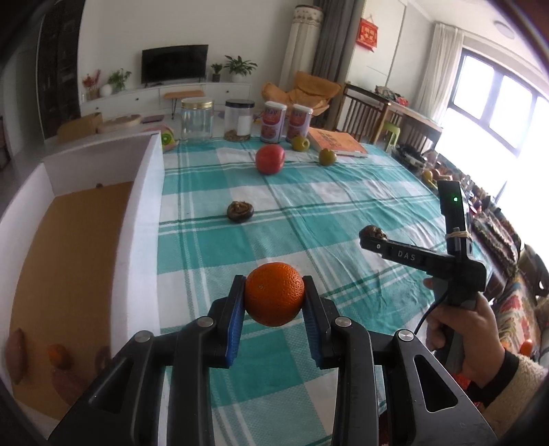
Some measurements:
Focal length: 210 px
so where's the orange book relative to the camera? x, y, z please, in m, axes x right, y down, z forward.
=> [0.242, -0.287, 0.660]
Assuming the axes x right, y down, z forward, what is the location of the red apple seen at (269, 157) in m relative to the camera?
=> [-0.004, -0.146, 0.428]
